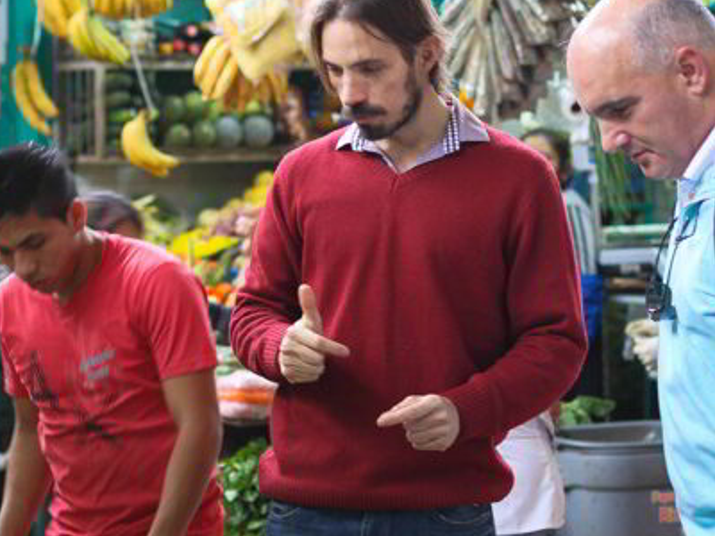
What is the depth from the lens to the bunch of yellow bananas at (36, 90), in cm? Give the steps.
Edge pixels: (18, 60), (52, 136)
Real size across the view ≈ 35.7 cm
Apparent size = sqrt((52 - 18)^2 + (136 - 60)^2) = 83 px
Focal length ≈ 1940 px
Depth = focal length * real size / apparent size = 1940 * 35.7 / 83 = 834.4 cm
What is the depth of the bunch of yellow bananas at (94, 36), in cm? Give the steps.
Edge pixels: (75, 12), (127, 64)
Real size across the view ≈ 28.1 cm
Apparent size = sqrt((127 - 75)^2 + (64 - 12)^2) = 74 px
Depth = focal length * real size / apparent size = 1940 * 28.1 / 74 = 736.7 cm
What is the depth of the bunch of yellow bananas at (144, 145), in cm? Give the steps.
Edge pixels: (127, 120), (164, 176)
Real size across the view ≈ 26.3 cm
Apparent size = sqrt((164 - 127)^2 + (176 - 120)^2) = 67 px
Depth = focal length * real size / apparent size = 1940 * 26.3 / 67 = 761.5 cm
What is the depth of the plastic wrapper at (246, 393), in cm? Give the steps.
Edge pixels: (216, 387), (276, 387)
Real size across the view ≈ 17.5 cm
Apparent size = 276 - 216 = 60 px
Depth = focal length * real size / apparent size = 1940 * 17.5 / 60 = 565.8 cm
